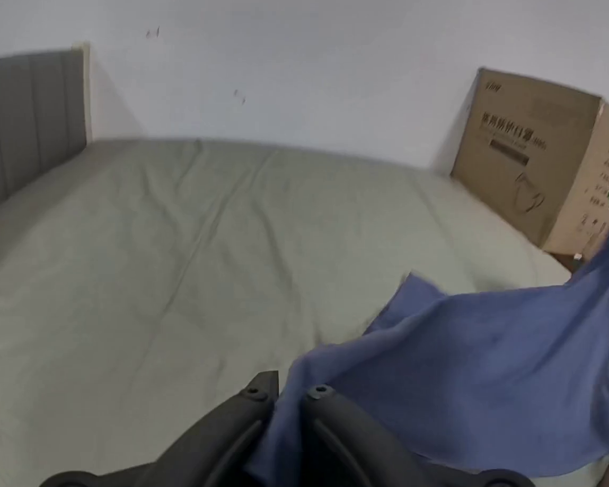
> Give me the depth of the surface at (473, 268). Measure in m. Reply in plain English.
The depth of the surface at (473, 268) is 0.561 metres.
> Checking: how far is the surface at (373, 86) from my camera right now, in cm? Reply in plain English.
Along the camera's viewing axis, the surface at (373, 86) is 101.9 centimetres out.
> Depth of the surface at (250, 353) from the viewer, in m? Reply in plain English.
Relative to the camera, the surface at (250, 353) sits at a depth of 0.316 metres.
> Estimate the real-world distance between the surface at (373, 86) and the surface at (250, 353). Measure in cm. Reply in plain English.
The distance separating the surface at (373, 86) and the surface at (250, 353) is roughly 105.1 centimetres.
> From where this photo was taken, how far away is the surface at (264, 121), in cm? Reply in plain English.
The camera is separated from the surface at (264, 121) by 104.4 centimetres.
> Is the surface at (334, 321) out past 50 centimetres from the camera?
nope
